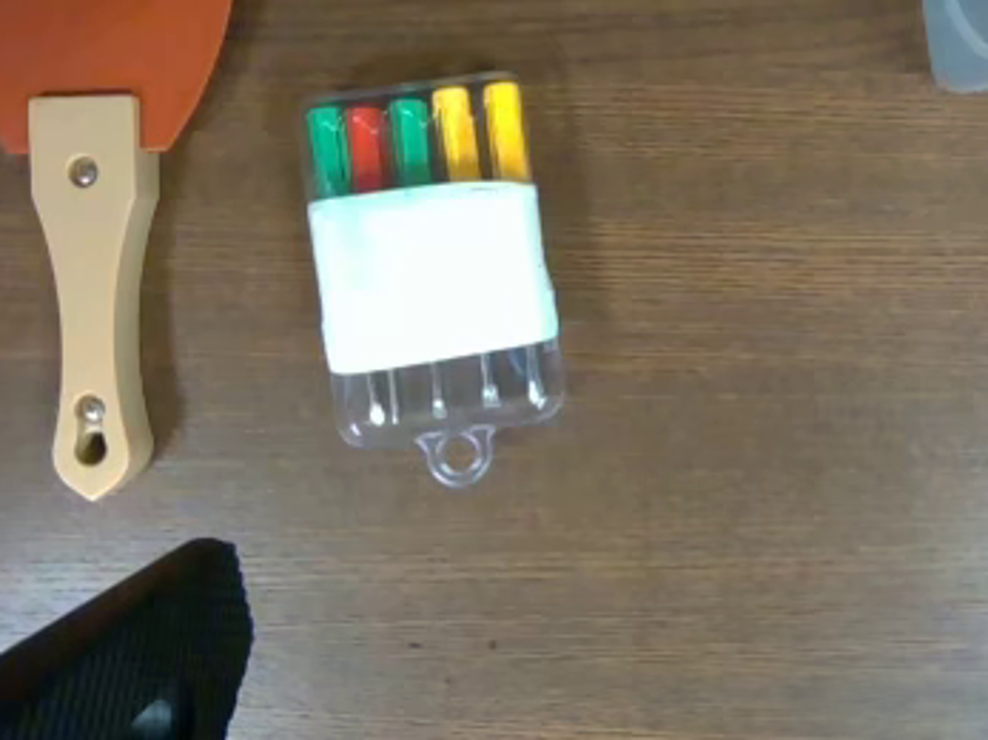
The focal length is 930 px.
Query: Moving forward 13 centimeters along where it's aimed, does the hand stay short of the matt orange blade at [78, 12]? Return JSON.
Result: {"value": true}
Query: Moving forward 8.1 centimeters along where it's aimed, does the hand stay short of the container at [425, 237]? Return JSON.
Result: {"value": true}
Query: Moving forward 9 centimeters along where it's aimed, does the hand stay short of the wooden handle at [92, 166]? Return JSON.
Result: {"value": true}
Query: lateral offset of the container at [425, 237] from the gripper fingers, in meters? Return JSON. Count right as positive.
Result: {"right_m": -0.06}
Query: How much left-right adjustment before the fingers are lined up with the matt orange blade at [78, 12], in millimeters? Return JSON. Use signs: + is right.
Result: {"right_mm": -177}
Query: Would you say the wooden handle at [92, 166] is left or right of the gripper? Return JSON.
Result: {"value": "left"}
